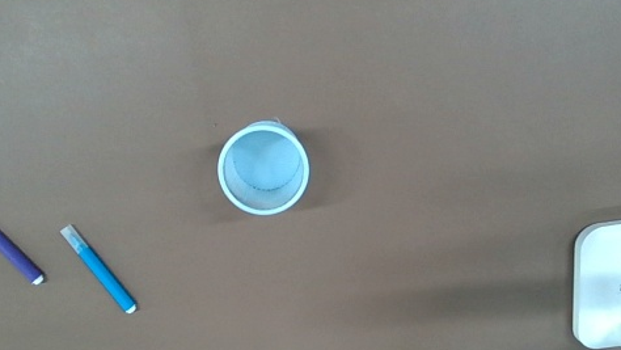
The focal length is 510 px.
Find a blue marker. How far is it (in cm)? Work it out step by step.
Location: (87, 254)
Edges: (64, 227), (133, 311)
Size in the image = √((133 - 64)² + (311 - 227)²) = 109 px
True size ≈ 13.3 cm
Depth = focal length × true size / size in the image = 510 × 13.3 / 109 = 62.2 cm
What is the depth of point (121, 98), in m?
0.573
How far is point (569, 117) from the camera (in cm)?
58.5
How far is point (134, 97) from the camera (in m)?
0.573
